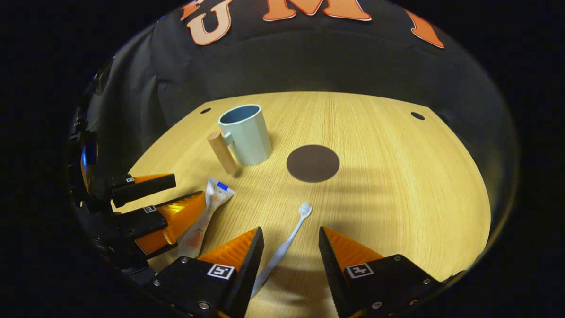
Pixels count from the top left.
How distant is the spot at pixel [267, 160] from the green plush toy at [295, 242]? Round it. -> I don't see a green plush toy.
In terms of distance to the camera, which is greater: the spot at pixel [397, 132] or the toothbrush? -> the spot at pixel [397, 132]
Does this frame include the cup? Yes or no? -> yes
Estimate the real-world distance between the spot at pixel [365, 192] and the spot at pixel [196, 256]. Round it. -> 0.24 m
Where in the image do you see a dark coaster, and how far from the camera (in m)? -> [313, 163], 0.23 m
Distance of the spot at pixel [323, 168] from camera < 0.5 m? Yes or no? -> yes
